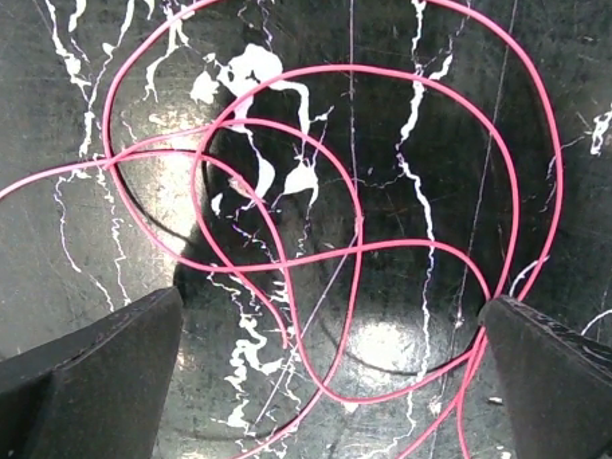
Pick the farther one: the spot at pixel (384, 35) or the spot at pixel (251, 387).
I'd go with the spot at pixel (251, 387).

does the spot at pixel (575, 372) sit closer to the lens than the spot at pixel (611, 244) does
Yes

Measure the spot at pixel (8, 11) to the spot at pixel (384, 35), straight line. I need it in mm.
I get 94 mm.

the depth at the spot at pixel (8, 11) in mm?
Roughly 137 mm from the viewpoint.

